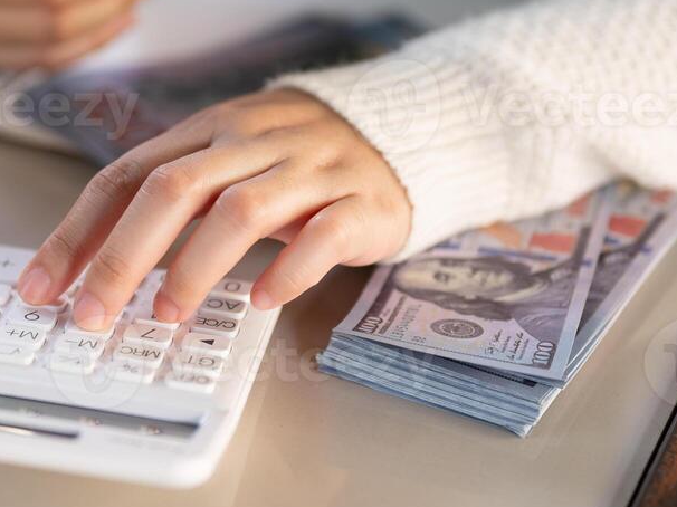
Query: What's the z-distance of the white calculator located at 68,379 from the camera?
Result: 639 millimetres
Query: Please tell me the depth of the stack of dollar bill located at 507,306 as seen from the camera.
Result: 702 millimetres
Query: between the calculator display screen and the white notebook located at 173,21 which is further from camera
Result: The white notebook
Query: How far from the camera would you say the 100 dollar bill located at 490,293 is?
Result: 710 millimetres
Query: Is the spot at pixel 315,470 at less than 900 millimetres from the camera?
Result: Yes
